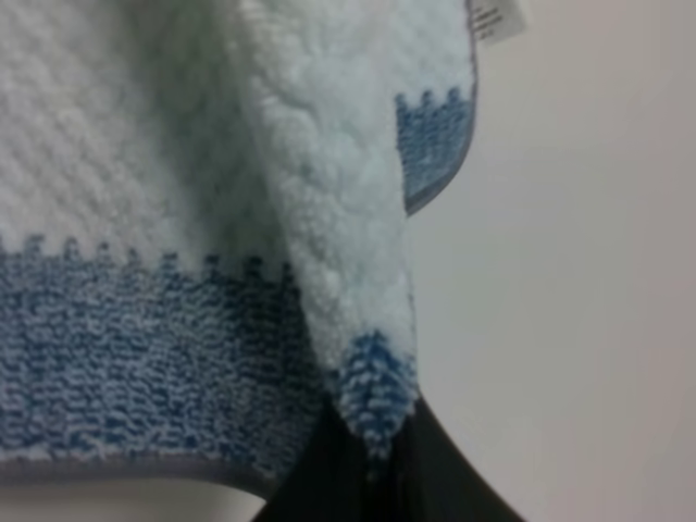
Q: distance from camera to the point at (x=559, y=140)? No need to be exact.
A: 26 centimetres from the camera.
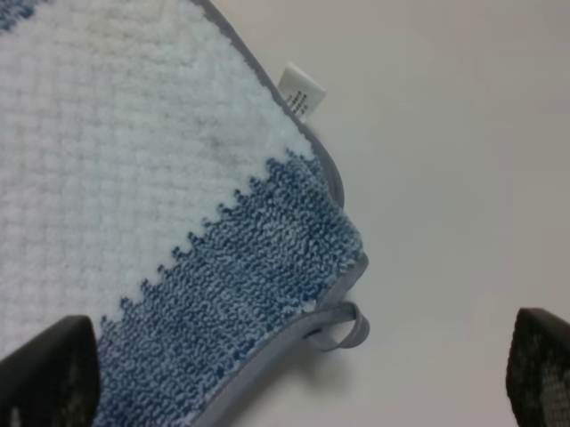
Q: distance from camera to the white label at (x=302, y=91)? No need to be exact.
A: 23 centimetres from the camera.
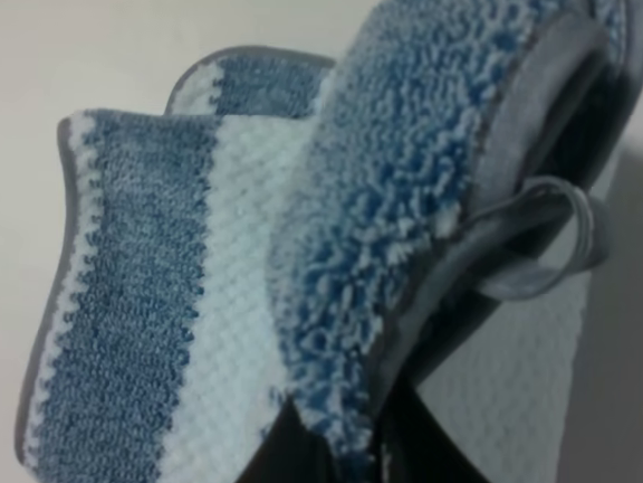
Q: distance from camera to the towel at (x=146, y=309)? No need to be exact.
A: 24 centimetres from the camera.
